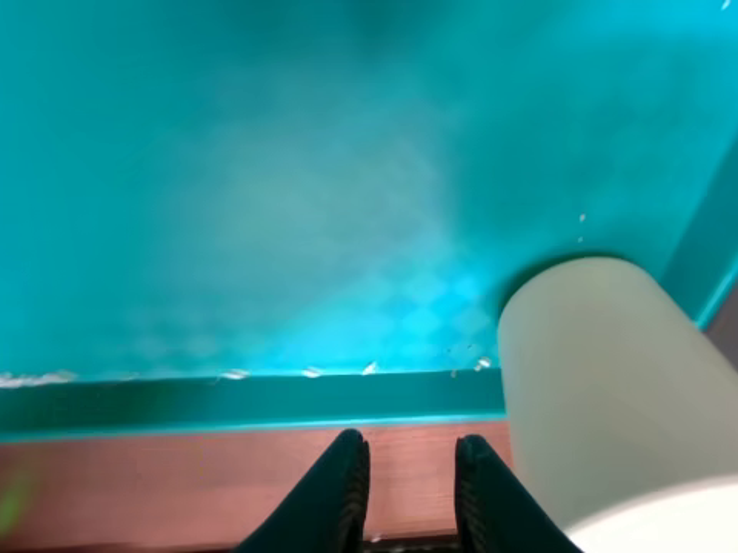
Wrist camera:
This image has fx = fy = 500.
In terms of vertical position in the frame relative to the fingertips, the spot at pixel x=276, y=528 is further down.
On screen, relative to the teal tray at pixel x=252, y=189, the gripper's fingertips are lower.
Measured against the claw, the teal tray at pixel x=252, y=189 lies left.
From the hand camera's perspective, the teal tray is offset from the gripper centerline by 3.3 cm up.
